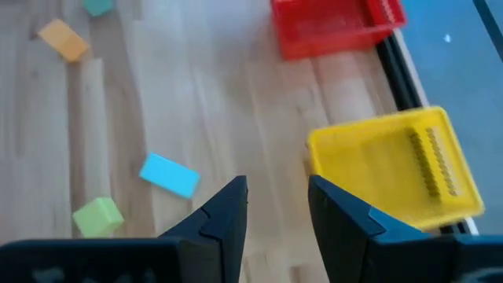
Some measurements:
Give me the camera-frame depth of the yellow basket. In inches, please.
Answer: ~12.3 inches.
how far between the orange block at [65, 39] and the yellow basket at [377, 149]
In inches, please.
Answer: ~15.6 inches.
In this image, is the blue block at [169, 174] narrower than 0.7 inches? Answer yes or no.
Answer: No.
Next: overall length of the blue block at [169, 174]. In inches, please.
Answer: ~2.5 inches.
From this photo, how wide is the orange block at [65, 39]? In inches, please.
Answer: ~1.2 inches.
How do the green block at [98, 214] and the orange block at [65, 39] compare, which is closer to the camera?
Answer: The green block.
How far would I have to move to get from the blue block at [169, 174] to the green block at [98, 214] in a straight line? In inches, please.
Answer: ~3.0 inches.
